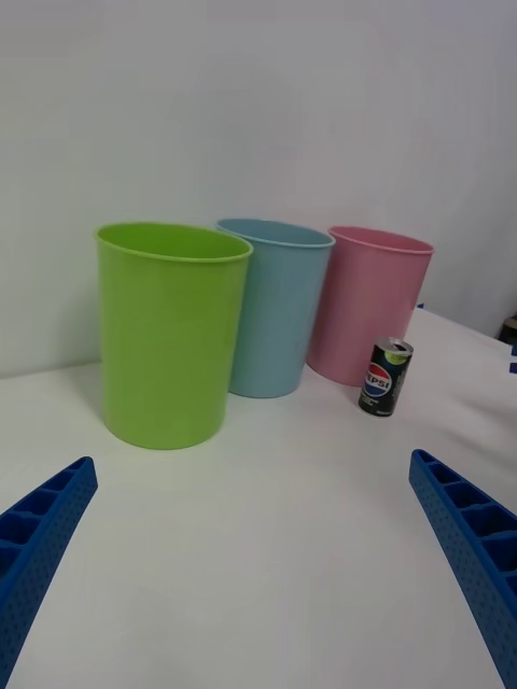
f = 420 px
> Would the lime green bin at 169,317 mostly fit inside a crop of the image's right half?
no
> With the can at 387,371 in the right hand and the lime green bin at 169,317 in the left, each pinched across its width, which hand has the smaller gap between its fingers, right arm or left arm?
right arm
